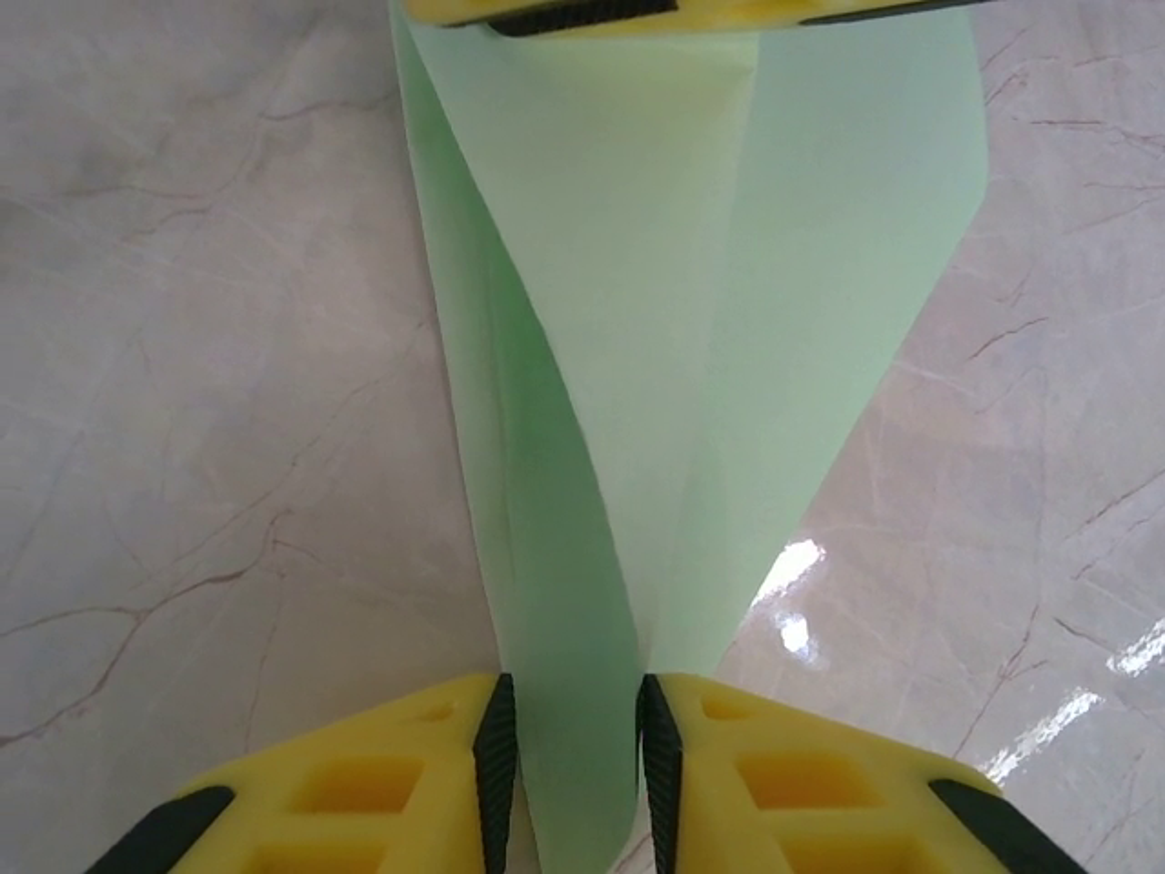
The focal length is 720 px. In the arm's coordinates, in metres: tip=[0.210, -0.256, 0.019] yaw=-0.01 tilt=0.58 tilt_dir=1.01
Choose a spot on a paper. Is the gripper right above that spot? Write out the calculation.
Paper: at (694, 235)
Spot straight below the gripper: (567, 699)
Gap right in the image ≈ 0.019 m
Gap up in the image ≈ 0.065 m
Image right, in the arm's axes = (cos(yaw), sin(yaw)) = (cos(-0.01), sin(-0.01)) = (1.000, -0.010)
Image up, in the arm's axes = (-sin(yaw), cos(yaw)) = (0.010, 1.000)
Move = gap right * image right + gap up * image up = 0.019 * (1.000, -0.010) + 0.065 * (0.010, 1.000) = (0.020, 0.065) m
Goal = tip + move = (0.210, -0.256) + (0.020, 0.065) = (0.230, -0.191) m
Length of the move = sqrt(0.020^2 + 0.065^2) = 0.068 m
Lined up (within 0.02 m)? 0.068 >= 0.02, so no
